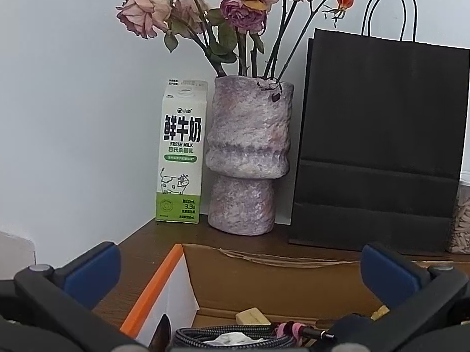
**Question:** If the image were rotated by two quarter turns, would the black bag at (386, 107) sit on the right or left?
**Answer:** left

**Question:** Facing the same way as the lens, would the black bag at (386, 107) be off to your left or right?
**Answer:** right

